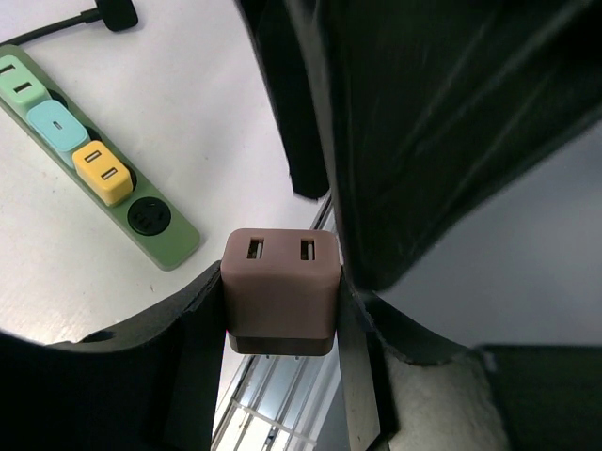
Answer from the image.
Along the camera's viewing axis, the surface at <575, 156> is 0.620 meters out.
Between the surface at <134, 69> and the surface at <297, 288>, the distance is 0.375 meters.
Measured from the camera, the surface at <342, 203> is 0.084 meters away.
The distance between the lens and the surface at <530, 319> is 0.496 meters.
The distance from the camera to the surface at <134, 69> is 0.393 meters.
